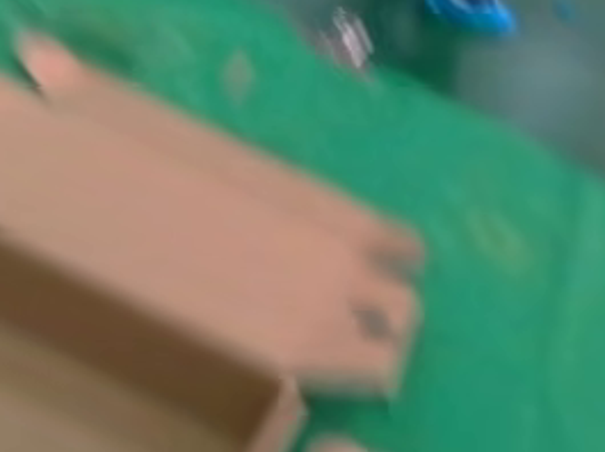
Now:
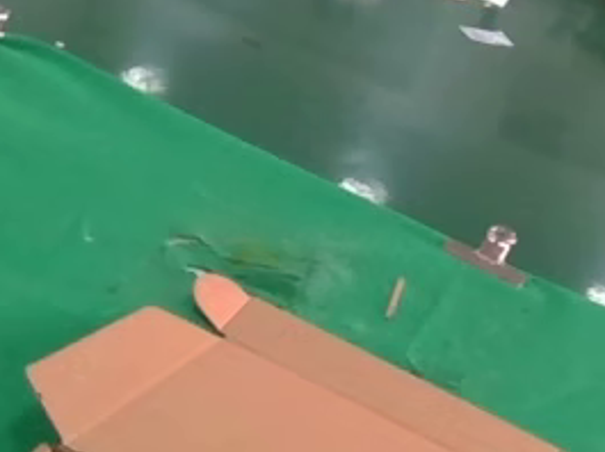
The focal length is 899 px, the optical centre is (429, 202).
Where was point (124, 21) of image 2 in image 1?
out of view
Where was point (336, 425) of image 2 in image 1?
[160, 180]
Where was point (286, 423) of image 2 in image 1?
[107, 173]
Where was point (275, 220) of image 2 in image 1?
out of view
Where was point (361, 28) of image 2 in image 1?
out of view
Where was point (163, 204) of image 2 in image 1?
out of view
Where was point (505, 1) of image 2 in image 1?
out of view
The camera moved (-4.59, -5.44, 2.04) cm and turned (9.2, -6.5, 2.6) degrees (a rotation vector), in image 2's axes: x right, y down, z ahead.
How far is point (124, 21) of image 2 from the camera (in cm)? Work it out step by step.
Same point in image 1: out of view, so can't triangulate
Depth by eye: about 279.0 cm
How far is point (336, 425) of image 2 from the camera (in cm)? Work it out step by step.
Same point in image 1: (160, 180)
Lens distortion: small
Without the rotation = (160, 180) rotated by (-9.2, 6.5, -2.6) degrees = (269, 334)
Disparity in y = 334 - 425 = -91 px
Pixels from centre = 334 - 202 = 132 px
Depth = (focal length * move down - pixels from centre * move ahead) / disparity = (899 * (-5.44) - 132 * 2.04) / (-91) = (-4890.56 - 269.28) / (-91) = -5159.84 / (-91) = 56.7 cm
